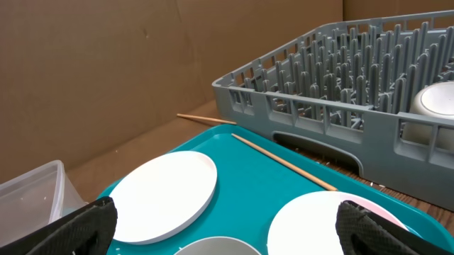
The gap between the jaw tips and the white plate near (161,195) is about 302 millimeters.
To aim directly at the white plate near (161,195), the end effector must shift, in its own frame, down.
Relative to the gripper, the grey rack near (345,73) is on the right.
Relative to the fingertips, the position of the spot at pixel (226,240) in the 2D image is lower.
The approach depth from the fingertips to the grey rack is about 367 millimeters.
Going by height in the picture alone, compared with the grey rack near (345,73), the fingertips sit lower.
